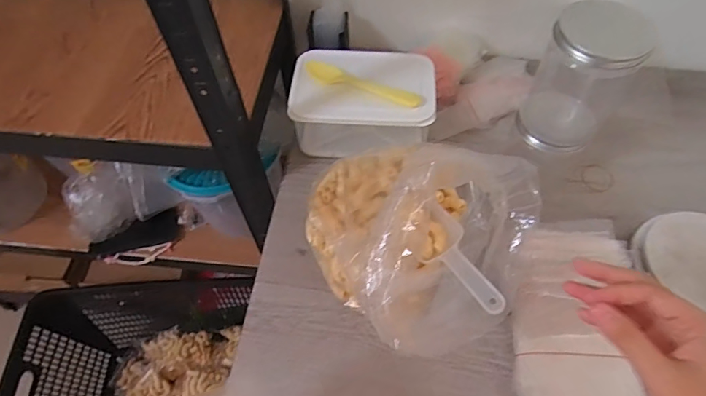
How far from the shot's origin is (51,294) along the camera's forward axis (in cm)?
110.1

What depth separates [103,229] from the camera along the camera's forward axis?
889 mm

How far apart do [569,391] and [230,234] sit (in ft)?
2.206

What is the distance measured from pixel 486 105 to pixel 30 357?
3.673ft

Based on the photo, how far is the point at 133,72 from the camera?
64.8 centimetres

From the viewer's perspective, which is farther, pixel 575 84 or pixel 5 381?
pixel 5 381

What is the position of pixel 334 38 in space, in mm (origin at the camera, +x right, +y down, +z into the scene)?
(-29, -247, 701)

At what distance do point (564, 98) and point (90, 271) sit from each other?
1251 mm

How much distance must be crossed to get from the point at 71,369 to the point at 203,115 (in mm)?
991

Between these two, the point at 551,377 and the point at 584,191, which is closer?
the point at 551,377

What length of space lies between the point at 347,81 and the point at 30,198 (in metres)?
0.829

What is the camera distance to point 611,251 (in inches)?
19.13

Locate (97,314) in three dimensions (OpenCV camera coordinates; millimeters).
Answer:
(-663, 304, 1181)

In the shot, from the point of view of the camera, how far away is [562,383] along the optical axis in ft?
1.509

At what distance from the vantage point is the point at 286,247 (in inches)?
23.08

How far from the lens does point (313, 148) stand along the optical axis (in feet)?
2.139

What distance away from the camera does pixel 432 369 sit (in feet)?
1.632

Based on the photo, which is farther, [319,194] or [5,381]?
[5,381]

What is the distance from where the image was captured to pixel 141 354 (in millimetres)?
1270

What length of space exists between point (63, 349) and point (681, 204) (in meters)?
1.325

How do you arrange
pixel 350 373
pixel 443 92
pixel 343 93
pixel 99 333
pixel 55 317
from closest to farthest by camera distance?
pixel 350 373 < pixel 343 93 < pixel 443 92 < pixel 55 317 < pixel 99 333

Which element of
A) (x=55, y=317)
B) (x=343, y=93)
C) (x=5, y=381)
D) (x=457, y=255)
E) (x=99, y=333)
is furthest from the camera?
(x=99, y=333)

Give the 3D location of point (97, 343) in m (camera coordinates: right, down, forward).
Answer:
(-0.689, 0.392, 1.227)
